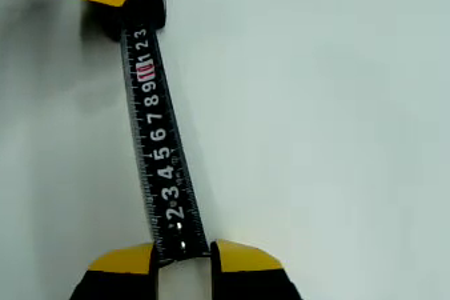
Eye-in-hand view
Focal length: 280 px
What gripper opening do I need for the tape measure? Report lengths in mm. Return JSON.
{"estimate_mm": 22}
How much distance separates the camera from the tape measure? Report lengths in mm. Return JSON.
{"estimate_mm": 112}
